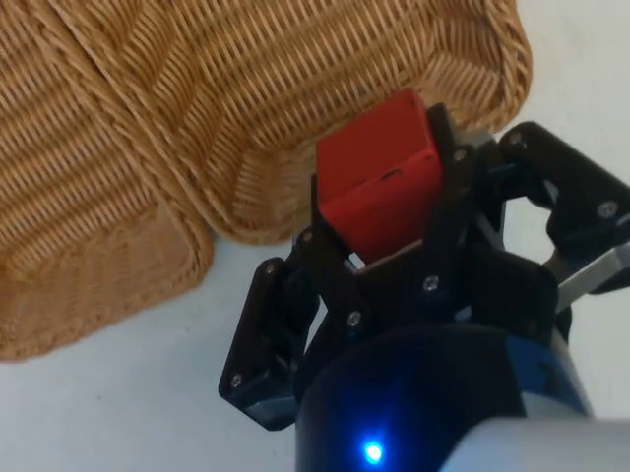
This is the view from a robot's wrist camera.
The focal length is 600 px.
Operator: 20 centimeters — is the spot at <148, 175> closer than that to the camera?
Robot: no
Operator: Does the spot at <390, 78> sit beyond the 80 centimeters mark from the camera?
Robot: no
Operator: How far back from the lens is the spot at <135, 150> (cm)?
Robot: I'd say 33.2 centimeters.
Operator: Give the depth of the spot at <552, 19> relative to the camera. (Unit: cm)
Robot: About 34.4 centimeters from the camera.
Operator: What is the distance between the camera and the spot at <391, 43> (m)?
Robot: It's about 0.349 meters away.
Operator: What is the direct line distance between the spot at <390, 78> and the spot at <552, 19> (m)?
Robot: Straight line: 0.096 meters.
